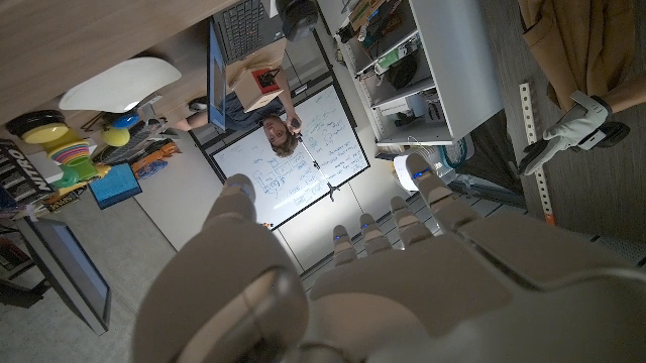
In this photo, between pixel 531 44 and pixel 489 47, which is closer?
pixel 531 44

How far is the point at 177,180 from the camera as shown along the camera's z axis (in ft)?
6.668

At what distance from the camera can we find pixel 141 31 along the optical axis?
1.127ft

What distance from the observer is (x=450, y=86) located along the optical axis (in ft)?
4.319

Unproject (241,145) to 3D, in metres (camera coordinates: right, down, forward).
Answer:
(-0.683, -0.359, 1.854)

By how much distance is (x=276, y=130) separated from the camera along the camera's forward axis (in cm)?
156.2

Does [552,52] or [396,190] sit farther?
[396,190]

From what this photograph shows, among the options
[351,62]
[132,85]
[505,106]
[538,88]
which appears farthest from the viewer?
[351,62]

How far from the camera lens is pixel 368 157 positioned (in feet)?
7.894

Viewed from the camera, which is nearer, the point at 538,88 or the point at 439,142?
the point at 538,88

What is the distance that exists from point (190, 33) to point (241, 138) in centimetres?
140.5

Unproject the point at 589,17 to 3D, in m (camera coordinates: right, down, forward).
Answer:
(0.962, -0.583, 0.810)

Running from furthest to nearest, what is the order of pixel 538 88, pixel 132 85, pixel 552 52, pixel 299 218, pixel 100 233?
1. pixel 299 218
2. pixel 100 233
3. pixel 538 88
4. pixel 552 52
5. pixel 132 85

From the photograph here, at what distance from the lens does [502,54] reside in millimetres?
1161

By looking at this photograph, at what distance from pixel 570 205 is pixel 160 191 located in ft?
9.767

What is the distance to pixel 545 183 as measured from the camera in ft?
4.289

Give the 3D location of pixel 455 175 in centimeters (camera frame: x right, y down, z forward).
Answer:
(118.7, -13.9, 201.5)

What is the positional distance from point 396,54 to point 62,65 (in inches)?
63.86

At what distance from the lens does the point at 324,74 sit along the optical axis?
1.909m

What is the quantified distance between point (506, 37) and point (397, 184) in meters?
1.585

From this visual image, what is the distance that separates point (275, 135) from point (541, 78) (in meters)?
1.478

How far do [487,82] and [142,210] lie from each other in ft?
9.240

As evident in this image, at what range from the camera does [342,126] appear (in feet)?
6.667
